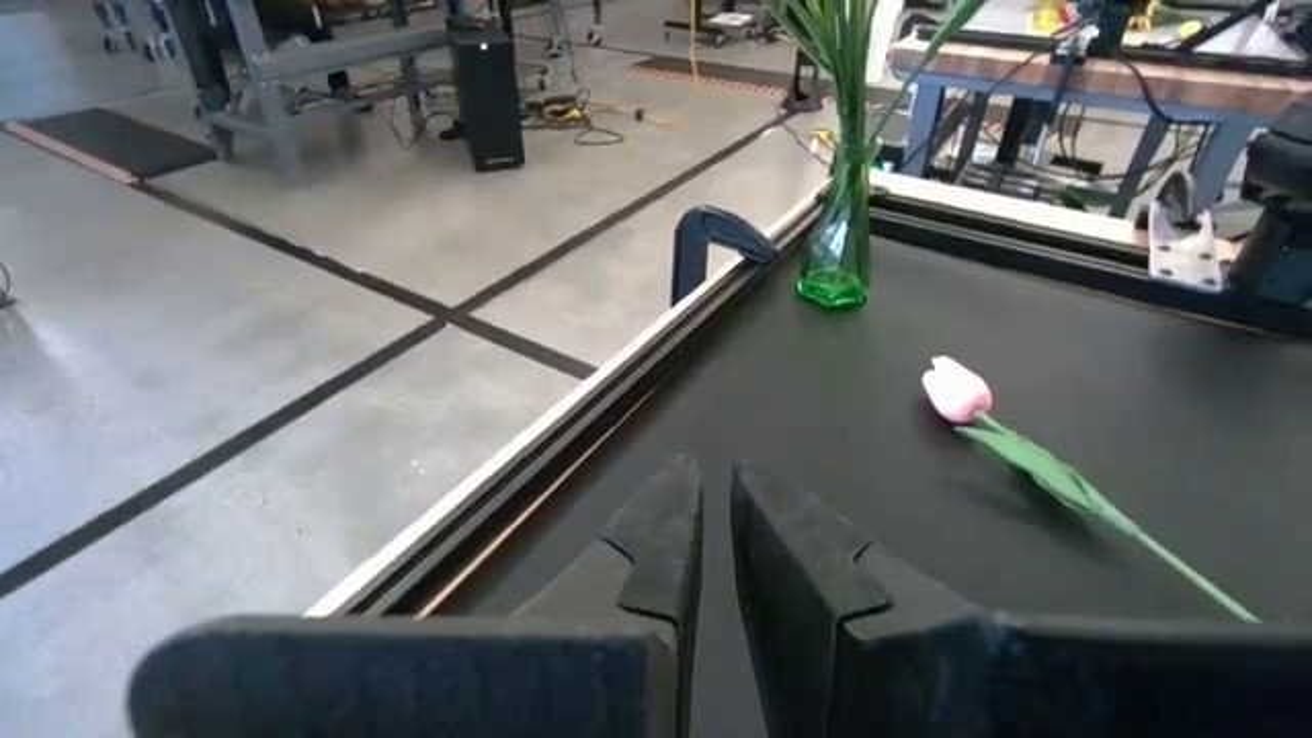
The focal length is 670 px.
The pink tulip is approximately 4.0 cm in width.
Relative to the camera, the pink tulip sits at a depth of 41.4 cm.
